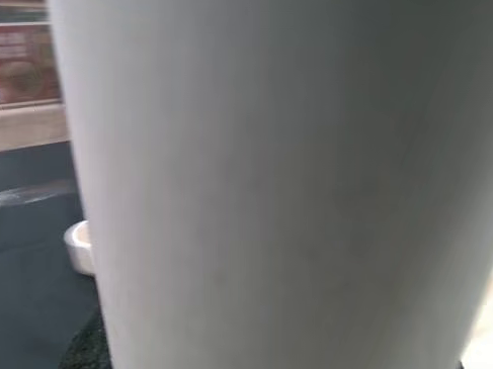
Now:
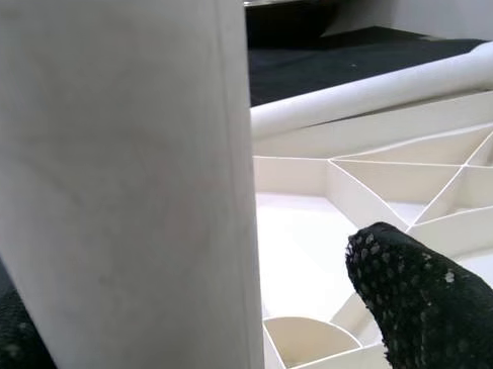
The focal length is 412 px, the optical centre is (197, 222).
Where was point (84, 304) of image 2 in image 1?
out of view
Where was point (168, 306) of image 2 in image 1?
out of view
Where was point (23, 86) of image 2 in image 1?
out of view
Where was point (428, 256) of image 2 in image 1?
on the gripper
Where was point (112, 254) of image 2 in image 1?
out of view
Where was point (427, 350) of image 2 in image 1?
on the gripper
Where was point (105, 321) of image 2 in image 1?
out of view
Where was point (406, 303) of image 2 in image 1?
on the gripper
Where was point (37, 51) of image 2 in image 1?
out of view
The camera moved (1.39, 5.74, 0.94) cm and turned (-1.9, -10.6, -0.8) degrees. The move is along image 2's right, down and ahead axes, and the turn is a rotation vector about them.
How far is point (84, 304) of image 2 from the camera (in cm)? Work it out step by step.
Same point in image 1: out of view, so can't triangulate
Depth by eye: about 5.4 cm
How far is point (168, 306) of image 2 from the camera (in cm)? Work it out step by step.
Same point in image 1: out of view, so can't triangulate
Depth by eye: about 5.5 cm
